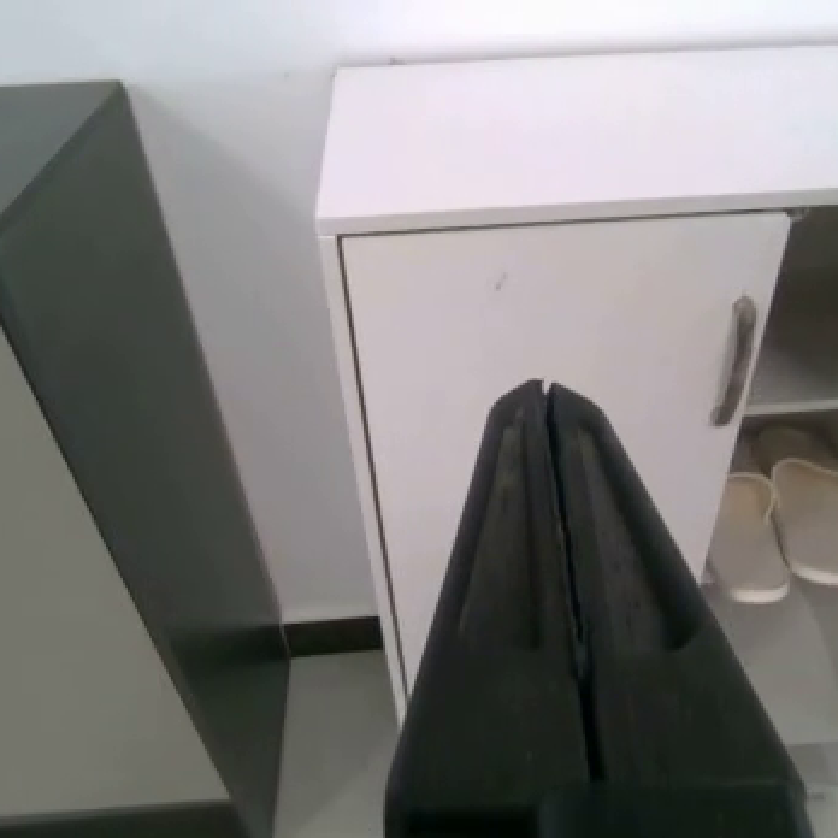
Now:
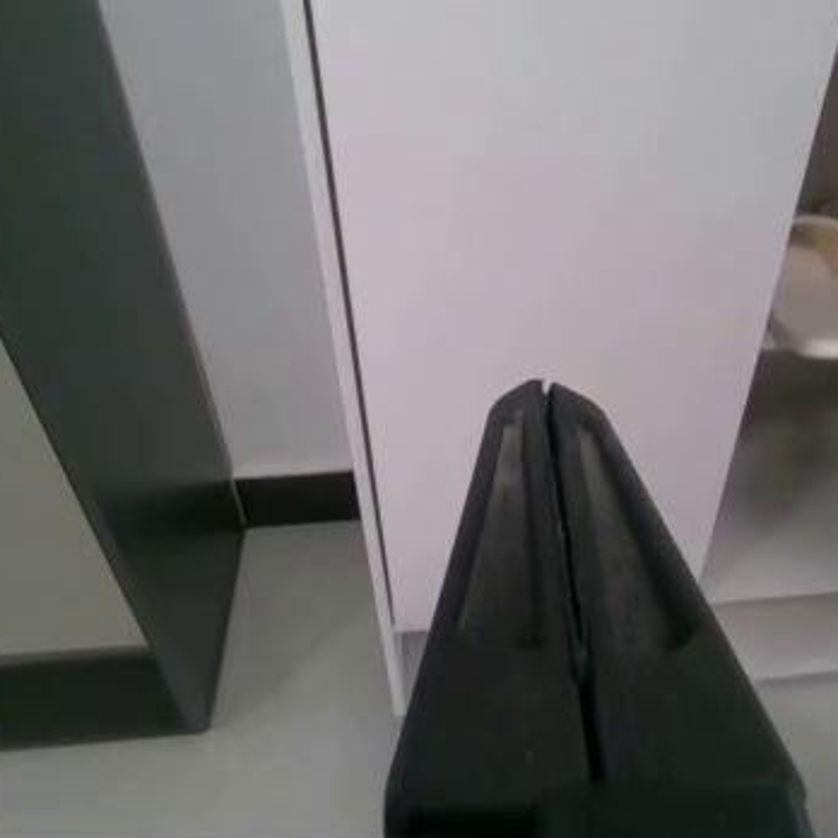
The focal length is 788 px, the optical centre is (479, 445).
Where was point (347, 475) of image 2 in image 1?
[374, 615]
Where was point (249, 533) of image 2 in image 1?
[293, 662]
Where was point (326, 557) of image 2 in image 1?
[358, 687]
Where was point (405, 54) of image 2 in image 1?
[436, 480]
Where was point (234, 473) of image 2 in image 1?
[283, 618]
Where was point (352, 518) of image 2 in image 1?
[378, 646]
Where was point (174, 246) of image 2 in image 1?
[241, 465]
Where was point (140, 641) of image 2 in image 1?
[224, 794]
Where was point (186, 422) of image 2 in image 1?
[250, 600]
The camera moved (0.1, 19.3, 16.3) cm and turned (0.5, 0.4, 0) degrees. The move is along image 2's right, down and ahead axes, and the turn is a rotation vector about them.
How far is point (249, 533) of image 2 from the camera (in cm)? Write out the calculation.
Same point in image 1: (293, 662)
Lens distortion: small
Corrected for the turn = (293, 662) rotated by (-0.5, -0.4, 0) degrees = (287, 670)
Parallax in y = 670 - 533 = 137 px
Pixels from centre = 670 - 445 = 225 px
Depth = (focal length × move down - pixels from centre × move ahead) / parallax = (788 × 19.3 - 225 × 16.3) / 137 = (15208.4 - 3667.5) / 137 = 11540.9 / 137 = 84.2 cm
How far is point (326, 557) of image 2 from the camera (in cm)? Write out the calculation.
Same point in image 1: (358, 687)
Lens distortion: small
Corrected for the turn = (358, 687) rotated by (-0.5, -0.4, 0) degrees = (352, 695)
Parallax in y = 695 - 557 = 138 px
Pixels from centre = 695 - 445 = 250 px
Depth = (focal length × move down - pixels from centre × move ahead) / parallax = (788 × 19.3 - 250 × 16.3) / 138 = (15208.4 - 4075) / 138 = 11133.4 / 138 = 80.7 cm
